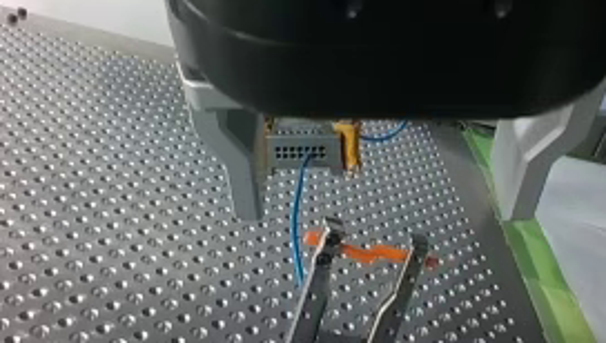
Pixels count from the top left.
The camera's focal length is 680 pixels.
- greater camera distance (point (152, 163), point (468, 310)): point (152, 163)
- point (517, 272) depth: 21.1 inches
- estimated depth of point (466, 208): 24.4 inches
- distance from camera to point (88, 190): 19.4 inches
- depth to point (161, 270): 17.0 inches
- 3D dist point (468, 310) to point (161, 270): 8.3 inches
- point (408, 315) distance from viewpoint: 17.6 inches
